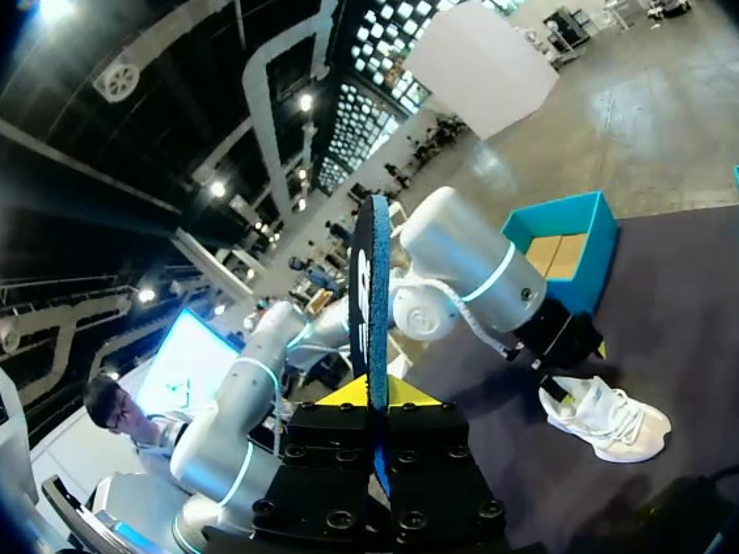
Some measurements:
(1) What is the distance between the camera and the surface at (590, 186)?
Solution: Maybe 176.4 cm.
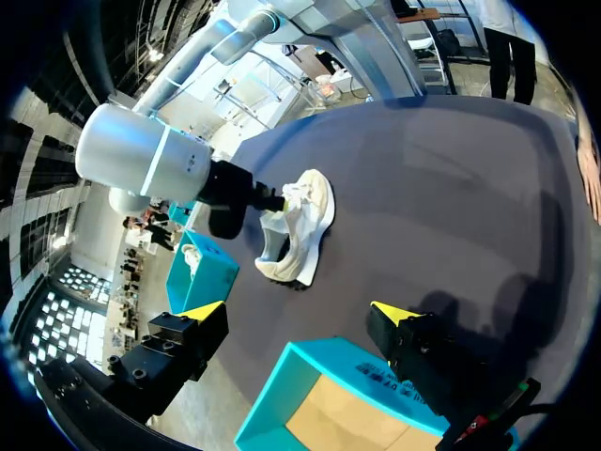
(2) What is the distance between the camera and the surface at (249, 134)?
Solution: Maybe 317.3 cm.
